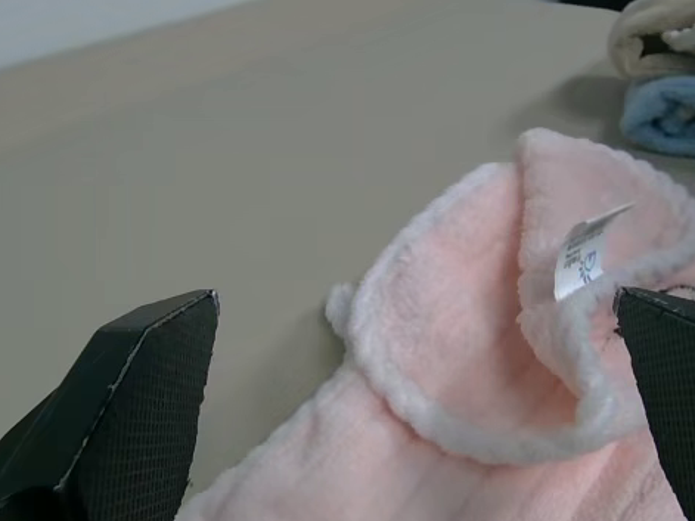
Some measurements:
For the spot at <459, 431> versus the spot at <469, 287>, the deeper object is the spot at <469, 287>.
The estimated depth of the small tag at <583, 245> from the camera is 20cm.
The camera sees the spot at <670, 43> at a depth of 32cm.
A straight line from the small tag at <583, 245> to the spot at <99, 492> would be 18cm long.
The estimated depth of the spot at <73, 380> from the camera is 7cm.
The camera sees the spot at <611, 483> at a depth of 15cm.
